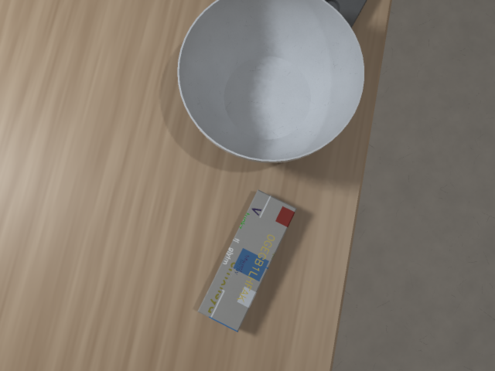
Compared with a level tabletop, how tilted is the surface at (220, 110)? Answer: About 45 degrees.
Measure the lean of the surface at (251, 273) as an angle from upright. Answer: About 90 degrees.
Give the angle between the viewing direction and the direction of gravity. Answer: About 9 degrees.
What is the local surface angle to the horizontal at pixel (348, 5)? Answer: About 0 degrees.
